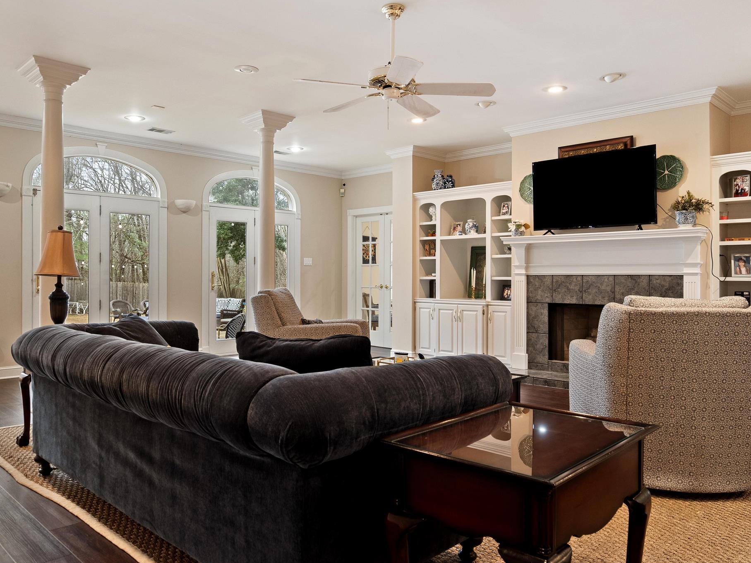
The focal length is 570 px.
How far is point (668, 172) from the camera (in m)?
5.331
